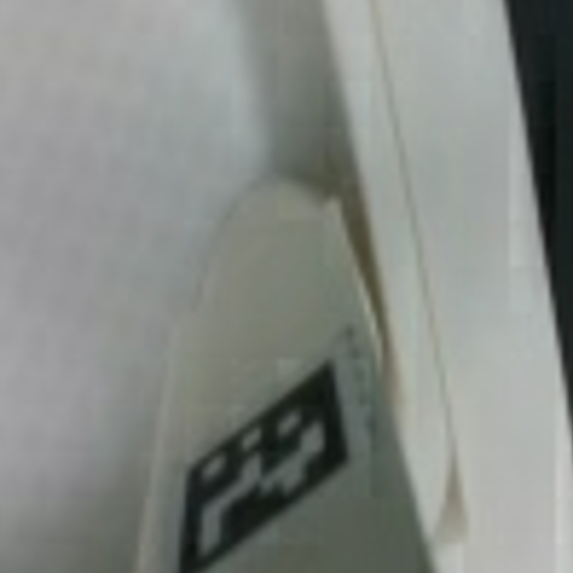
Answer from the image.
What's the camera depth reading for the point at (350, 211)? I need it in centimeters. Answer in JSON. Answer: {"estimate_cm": 17.4}
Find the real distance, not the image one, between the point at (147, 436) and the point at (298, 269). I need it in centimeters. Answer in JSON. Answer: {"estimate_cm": 5.6}
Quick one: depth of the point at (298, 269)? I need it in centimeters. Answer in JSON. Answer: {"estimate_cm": 14.2}
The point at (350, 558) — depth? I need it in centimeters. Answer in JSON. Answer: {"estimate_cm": 8.5}
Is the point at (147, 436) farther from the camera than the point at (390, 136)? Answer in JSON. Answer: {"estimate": true}
